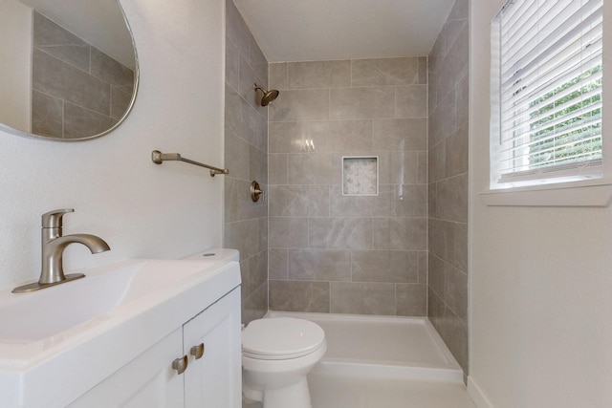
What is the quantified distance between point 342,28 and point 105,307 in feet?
7.15

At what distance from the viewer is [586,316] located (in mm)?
832

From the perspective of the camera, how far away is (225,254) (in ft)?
4.57

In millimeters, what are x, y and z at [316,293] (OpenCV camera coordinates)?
(98, 803, 2590)

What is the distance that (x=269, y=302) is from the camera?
2.63 meters

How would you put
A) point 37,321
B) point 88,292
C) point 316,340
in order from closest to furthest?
1. point 37,321
2. point 88,292
3. point 316,340

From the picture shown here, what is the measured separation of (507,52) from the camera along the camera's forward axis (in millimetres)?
1296

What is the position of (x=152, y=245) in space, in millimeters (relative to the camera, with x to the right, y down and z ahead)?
(-587, 157, 1109)

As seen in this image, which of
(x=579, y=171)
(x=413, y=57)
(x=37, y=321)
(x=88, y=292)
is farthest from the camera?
(x=413, y=57)

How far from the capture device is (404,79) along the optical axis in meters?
2.48

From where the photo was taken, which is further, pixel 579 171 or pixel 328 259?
pixel 328 259

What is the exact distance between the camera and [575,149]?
36.1 inches

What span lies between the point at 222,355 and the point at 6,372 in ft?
1.84

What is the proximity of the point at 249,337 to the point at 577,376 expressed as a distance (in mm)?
1212

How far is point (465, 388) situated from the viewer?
5.48 ft

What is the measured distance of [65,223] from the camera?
79cm

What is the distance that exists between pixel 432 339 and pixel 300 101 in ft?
7.25

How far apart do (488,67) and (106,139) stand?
1.66 m

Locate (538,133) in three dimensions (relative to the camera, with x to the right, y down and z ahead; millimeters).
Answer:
(919, -279, 1145)

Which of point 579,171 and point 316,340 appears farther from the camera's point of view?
point 316,340

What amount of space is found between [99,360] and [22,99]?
649 millimetres

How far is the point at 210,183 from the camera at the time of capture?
5.10 ft

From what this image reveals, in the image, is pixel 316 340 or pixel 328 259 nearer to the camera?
pixel 316 340
